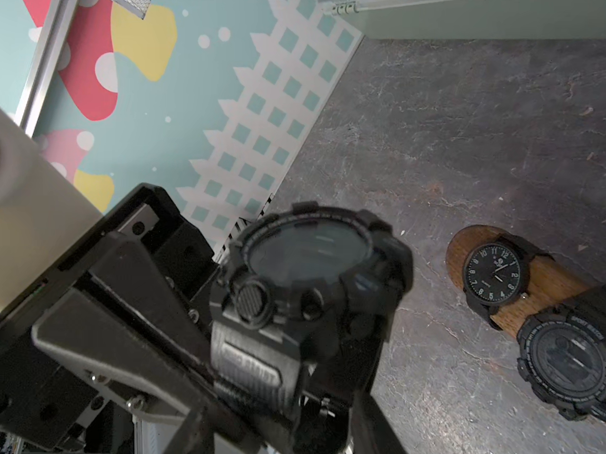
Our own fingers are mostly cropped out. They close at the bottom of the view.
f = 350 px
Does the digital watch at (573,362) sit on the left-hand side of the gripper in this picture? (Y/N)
N
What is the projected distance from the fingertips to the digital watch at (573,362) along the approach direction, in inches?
3.0 inches
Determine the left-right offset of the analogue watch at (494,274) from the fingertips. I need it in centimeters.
14.4 centimeters to the right
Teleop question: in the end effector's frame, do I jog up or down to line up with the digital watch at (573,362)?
down
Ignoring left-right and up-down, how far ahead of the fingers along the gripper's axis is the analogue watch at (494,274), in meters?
0.138 meters
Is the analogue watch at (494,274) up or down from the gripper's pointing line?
down
